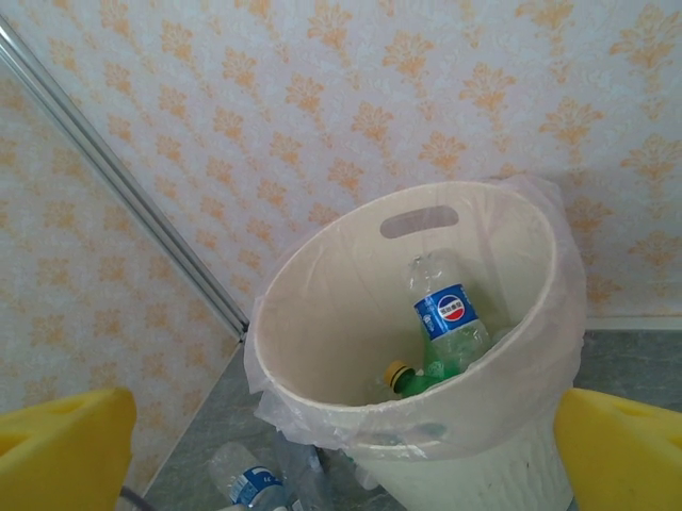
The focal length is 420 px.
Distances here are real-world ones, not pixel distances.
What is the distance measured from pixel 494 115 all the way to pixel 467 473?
0.361 metres

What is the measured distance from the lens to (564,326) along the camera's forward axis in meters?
0.270

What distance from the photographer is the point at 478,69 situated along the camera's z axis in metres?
0.437

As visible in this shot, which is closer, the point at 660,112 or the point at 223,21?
the point at 660,112

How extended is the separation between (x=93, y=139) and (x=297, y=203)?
0.383 m

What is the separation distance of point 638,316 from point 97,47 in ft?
2.769

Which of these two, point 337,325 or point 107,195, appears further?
point 107,195

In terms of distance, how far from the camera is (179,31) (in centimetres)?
53.3

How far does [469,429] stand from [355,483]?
0.339 m

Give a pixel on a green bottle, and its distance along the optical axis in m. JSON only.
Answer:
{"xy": [437, 367], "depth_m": 0.450}

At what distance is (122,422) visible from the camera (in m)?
0.088

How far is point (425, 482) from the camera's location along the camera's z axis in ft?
1.057

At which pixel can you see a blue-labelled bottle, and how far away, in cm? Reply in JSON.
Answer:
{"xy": [448, 309], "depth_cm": 42.6}

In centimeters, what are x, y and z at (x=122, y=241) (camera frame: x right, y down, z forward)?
(-41.3, -2.0, 76.6)

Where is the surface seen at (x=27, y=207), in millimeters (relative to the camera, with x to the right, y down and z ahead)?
(-498, -70, 645)

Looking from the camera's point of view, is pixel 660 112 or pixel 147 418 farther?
pixel 147 418

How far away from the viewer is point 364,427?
0.263 metres

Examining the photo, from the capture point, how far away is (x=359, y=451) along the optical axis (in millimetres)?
289

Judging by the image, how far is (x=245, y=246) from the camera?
0.790 meters
